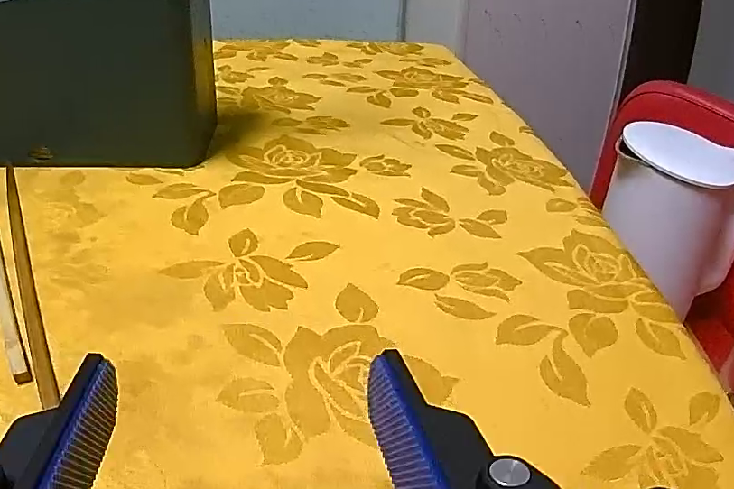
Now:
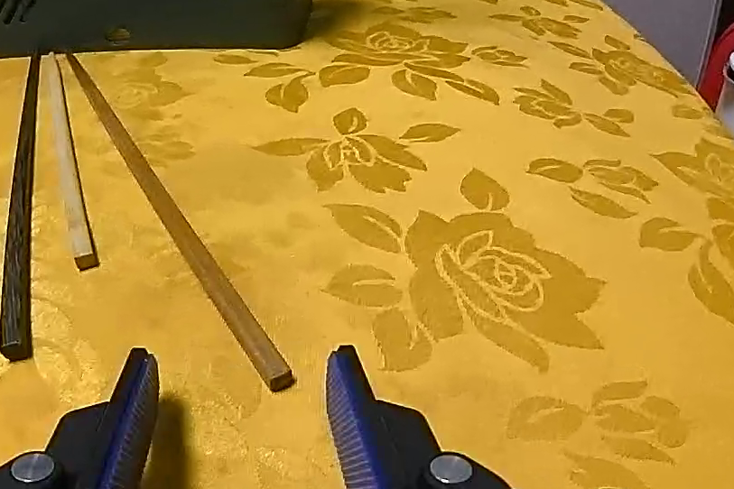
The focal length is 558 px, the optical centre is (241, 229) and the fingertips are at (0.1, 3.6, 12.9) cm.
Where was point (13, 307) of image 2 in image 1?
out of view
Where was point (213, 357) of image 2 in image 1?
[127, 458]
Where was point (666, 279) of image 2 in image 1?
[518, 371]
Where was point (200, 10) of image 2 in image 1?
[114, 132]
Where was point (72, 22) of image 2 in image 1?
out of view
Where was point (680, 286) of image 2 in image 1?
[530, 377]
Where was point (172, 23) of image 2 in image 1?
[90, 143]
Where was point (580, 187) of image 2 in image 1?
[446, 293]
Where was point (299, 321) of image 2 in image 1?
[194, 428]
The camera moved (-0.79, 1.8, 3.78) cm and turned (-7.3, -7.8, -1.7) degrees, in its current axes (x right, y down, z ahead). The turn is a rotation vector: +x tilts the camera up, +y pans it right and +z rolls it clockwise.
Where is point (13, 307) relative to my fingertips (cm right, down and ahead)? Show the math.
In image 1: out of view, so can't triangulate
Estimated depth ≈ 15.4 cm
Right of the camera ≈ -6.7 cm
Down from the camera ≈ 2.3 cm
Offset = (right, down, depth) − fingertips = (-6.7, 2.3, 15.4) − (0.1, 3.6, 12.9) = (-6.8, -1.3, 2.5) cm
Would closing now pinch that exact spot? no
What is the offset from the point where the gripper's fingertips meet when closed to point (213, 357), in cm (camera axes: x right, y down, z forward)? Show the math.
In image 1: (127, 458)
Lens distortion: too large to triangulate
Estimated depth ≈ 14.1 cm
Right of the camera = (x − centre x) × depth ÷ focal length = (213 − 241) × 14.1 ÷ 558 = -0.7 cm
Down from the camera = (y − centre y) × depth ÷ focal length = (357 − 229) × 14.1 ÷ 558 = 3.2 cm
Offset = (right, down, depth) − fingertips = (-0.7, 3.2, 14.1) − (0.1, 3.6, 12.9) = (-0.8, -0.4, 1.2) cm
Would closing now pinch that exact spot? maybe
